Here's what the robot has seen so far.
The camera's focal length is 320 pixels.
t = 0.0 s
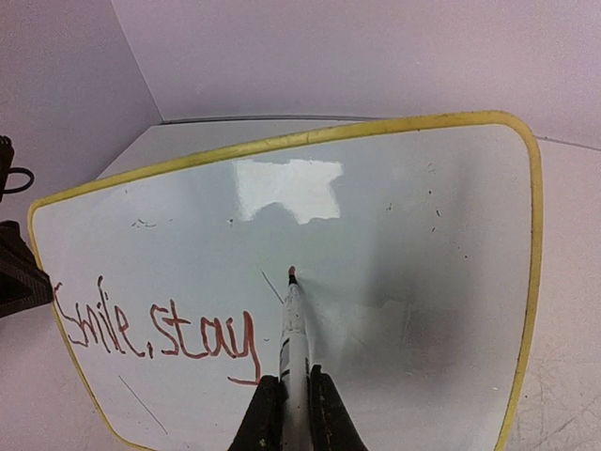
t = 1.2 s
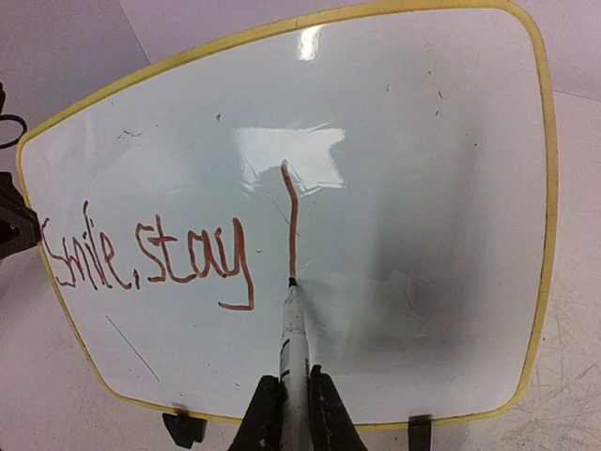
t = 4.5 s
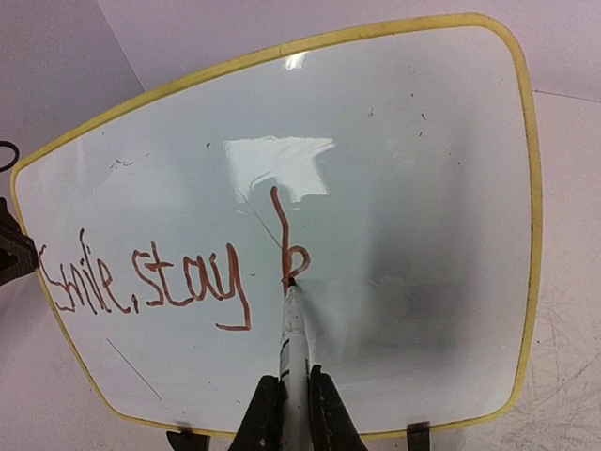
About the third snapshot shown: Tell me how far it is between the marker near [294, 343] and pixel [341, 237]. Approx. 1.9 in
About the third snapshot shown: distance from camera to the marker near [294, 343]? Approx. 4.2 in
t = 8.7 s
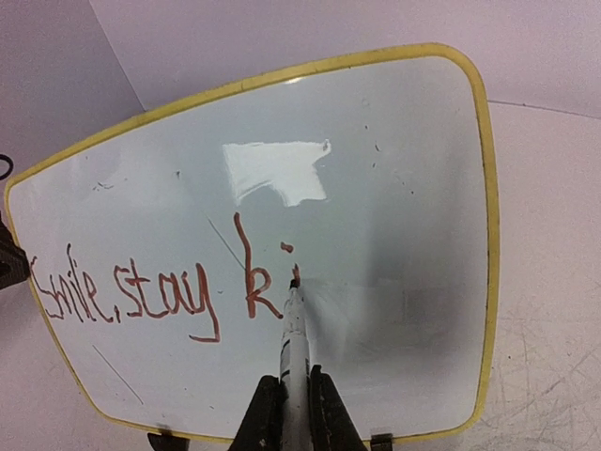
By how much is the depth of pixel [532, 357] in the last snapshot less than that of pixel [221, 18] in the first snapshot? 11.9 in
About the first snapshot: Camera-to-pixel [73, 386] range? Approx. 10.9 in
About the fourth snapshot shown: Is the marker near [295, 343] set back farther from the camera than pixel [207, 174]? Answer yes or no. No
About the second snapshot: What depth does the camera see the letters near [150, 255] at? Approx. 6.1 in
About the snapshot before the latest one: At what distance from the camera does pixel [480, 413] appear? Approx. 5.7 in
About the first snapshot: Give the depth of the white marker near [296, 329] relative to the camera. Approx. 4.4 in
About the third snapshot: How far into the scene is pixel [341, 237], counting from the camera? Approx. 5.2 in
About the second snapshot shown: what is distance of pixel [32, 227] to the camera Approx. 6.6 in
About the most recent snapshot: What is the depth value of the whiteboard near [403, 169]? Approx. 4.8 in
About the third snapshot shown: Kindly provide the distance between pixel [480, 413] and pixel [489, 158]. Approx. 5.7 in
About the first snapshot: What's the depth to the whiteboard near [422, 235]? Approx. 4.9 in
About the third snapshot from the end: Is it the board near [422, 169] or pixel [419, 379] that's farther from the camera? Pixel [419, 379]
